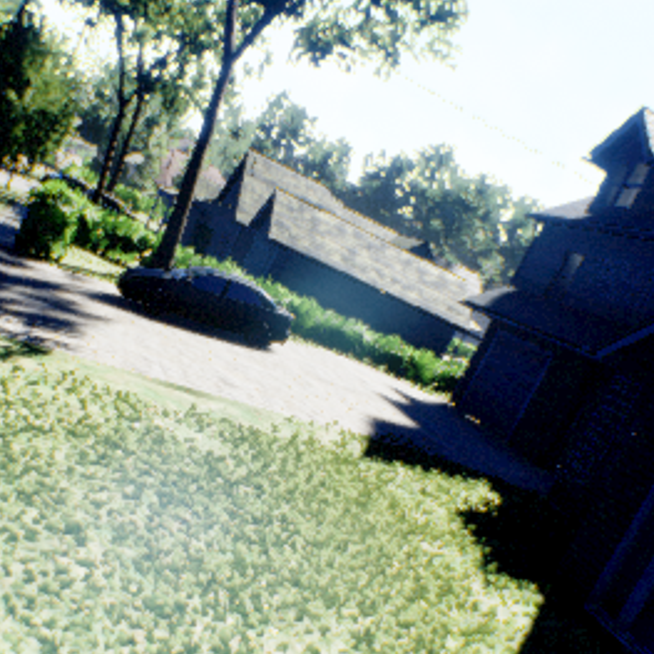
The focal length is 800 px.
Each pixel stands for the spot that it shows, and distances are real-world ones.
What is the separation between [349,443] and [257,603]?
7888mm

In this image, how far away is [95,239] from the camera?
32641 millimetres

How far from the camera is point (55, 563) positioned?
23.9 ft

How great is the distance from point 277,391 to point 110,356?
156 inches

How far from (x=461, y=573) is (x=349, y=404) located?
8441 millimetres

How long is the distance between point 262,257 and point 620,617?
3089cm

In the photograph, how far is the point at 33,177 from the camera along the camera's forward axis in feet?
185

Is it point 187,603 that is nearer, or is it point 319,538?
point 187,603

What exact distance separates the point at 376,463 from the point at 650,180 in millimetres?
14131

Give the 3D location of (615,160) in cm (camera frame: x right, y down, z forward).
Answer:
(876, -500, 2587)

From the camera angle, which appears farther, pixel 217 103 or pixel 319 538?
pixel 217 103

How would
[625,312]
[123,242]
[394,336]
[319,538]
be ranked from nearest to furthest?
[319,538] → [625,312] → [123,242] → [394,336]

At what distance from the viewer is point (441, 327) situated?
40515mm

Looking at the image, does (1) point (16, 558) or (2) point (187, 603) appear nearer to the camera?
(1) point (16, 558)

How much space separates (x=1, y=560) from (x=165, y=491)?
2.94 meters

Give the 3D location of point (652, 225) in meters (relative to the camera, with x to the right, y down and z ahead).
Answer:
(8.73, -2.65, 22.72)

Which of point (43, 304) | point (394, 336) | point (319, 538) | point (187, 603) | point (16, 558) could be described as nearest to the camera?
point (16, 558)

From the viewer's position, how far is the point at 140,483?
9.74 metres

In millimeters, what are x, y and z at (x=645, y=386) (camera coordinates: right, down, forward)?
(6401, 1287, 16725)

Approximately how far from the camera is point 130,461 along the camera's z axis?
10.4m

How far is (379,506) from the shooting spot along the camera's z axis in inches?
492

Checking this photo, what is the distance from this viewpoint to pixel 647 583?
10020 mm

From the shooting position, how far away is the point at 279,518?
10202 mm
